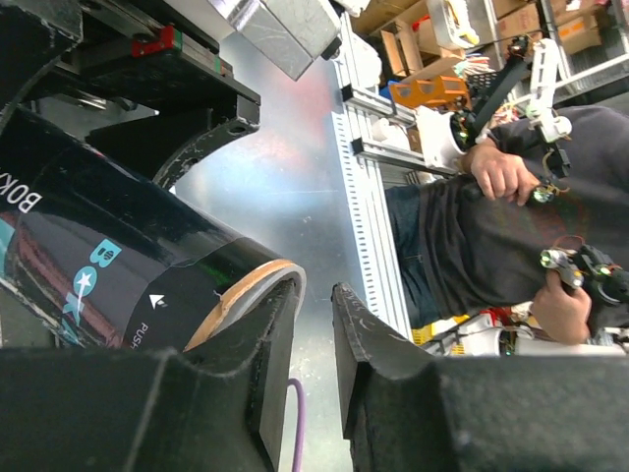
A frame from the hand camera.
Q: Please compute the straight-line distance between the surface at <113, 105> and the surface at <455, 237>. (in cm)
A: About 80 cm.
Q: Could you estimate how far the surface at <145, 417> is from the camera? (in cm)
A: It's 4 cm away.
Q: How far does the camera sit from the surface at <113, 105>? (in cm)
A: Maybe 42 cm.
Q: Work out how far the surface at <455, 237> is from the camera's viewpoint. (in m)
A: 0.95 m from the camera.
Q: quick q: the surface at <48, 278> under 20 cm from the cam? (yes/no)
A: Yes
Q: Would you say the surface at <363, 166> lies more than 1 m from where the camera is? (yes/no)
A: No
